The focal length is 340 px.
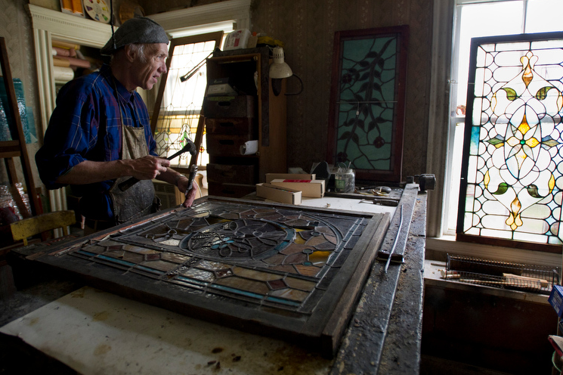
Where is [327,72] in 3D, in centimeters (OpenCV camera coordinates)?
(45, -113, 327)

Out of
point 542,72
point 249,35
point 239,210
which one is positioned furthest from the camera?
point 249,35

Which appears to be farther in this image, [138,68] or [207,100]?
[207,100]

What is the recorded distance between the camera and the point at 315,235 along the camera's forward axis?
134cm

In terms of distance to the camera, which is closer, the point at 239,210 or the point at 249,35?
the point at 239,210

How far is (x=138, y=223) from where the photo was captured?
4.84ft

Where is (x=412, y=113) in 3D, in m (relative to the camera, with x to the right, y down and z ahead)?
(1.18, -0.66, 3.01)

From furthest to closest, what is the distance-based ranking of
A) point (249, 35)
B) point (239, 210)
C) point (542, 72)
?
point (249, 35) > point (542, 72) > point (239, 210)

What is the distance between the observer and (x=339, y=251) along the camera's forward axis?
1.18 metres

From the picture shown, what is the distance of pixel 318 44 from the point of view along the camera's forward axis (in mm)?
3281

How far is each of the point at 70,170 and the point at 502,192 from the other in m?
3.02

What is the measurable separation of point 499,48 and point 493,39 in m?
0.09

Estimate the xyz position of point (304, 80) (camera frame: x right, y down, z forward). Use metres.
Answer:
(0.24, -1.08, 3.37)

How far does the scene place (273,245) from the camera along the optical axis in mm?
1263

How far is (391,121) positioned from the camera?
2910 millimetres

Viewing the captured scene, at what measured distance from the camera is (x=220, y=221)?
1556mm

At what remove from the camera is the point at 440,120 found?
2931mm

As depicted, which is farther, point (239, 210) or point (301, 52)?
point (301, 52)

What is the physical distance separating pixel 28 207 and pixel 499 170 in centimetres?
414

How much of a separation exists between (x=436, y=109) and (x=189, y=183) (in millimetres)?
2265

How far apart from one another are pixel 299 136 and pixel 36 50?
2744mm

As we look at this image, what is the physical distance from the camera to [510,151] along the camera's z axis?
2.71m

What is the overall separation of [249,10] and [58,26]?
6.49 feet
